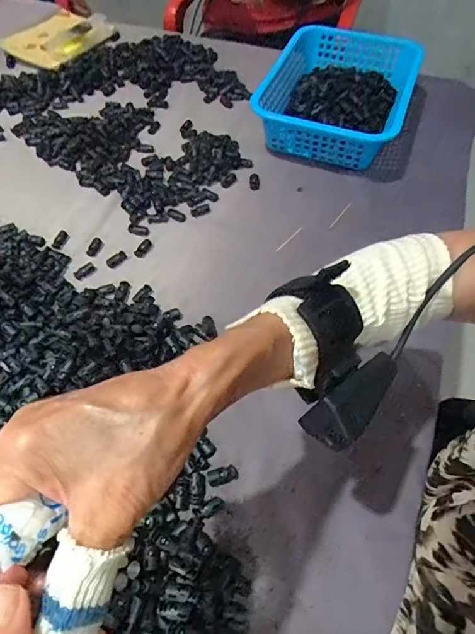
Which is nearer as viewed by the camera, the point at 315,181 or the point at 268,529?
the point at 268,529

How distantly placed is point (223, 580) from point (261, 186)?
503mm

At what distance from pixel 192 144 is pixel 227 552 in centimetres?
58.7

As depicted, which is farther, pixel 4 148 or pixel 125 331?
pixel 4 148

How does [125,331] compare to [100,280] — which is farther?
[100,280]

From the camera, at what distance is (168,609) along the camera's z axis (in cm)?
33.5

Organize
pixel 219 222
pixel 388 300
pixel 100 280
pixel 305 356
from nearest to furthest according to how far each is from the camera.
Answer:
pixel 305 356
pixel 388 300
pixel 100 280
pixel 219 222

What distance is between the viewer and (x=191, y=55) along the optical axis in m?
0.812

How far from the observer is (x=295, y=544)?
0.382 metres

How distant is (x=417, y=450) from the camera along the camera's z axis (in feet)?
1.377

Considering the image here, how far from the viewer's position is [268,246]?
589mm

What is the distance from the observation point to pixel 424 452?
0.418 metres

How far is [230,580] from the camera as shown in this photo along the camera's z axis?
361mm

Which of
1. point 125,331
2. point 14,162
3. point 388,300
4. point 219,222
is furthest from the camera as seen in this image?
point 14,162

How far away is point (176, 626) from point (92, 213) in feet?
1.656

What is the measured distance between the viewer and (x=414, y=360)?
0.463m

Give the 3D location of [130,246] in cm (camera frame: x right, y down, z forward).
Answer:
(-14.4, -9.5, 56.9)

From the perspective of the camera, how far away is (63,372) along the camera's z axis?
417 millimetres

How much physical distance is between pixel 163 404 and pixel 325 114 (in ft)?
2.184

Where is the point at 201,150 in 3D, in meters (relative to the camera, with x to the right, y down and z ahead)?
(-0.057, -0.265, 0.671)

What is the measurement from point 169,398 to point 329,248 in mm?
478

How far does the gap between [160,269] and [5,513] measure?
42.2 cm

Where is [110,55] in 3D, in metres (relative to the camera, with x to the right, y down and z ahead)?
(-0.246, -0.506, 0.815)
